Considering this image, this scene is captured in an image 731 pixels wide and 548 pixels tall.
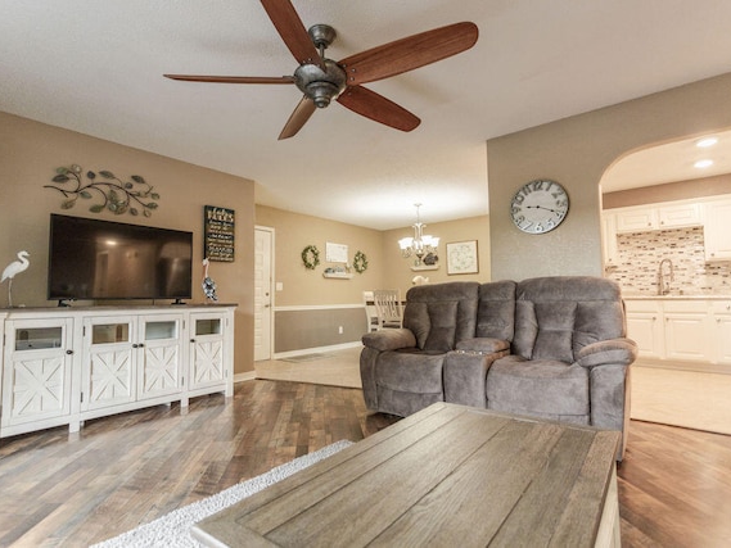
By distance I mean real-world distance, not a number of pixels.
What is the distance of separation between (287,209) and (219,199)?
1993mm

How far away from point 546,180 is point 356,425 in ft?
8.67

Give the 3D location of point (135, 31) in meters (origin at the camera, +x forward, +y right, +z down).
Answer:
(2.08, -1.29, -1.36)

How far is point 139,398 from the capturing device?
3.08 metres

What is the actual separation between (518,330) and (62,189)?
13.2 feet

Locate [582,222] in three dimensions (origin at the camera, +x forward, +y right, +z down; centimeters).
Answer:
(320, 181, -43)

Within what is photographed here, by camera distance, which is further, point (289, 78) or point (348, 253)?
point (348, 253)

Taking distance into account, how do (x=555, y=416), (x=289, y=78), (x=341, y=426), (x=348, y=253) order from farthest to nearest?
1. (x=348, y=253)
2. (x=341, y=426)
3. (x=555, y=416)
4. (x=289, y=78)

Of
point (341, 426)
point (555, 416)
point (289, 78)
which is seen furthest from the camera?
point (341, 426)

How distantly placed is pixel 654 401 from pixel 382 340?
8.23 feet

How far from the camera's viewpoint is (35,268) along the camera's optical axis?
9.86 ft

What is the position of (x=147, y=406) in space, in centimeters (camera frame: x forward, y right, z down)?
(320, -189, 114)

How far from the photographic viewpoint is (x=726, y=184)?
481 centimetres

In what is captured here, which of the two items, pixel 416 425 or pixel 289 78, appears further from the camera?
pixel 289 78

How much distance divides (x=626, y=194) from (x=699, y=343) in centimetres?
220

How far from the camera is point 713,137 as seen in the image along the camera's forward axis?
365 centimetres

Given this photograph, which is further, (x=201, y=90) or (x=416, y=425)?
(x=201, y=90)

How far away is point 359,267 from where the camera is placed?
7.78 metres

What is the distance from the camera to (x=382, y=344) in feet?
10.3

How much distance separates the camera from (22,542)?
1445mm

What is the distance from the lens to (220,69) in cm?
248

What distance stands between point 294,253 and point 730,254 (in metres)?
5.89

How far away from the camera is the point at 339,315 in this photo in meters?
7.32
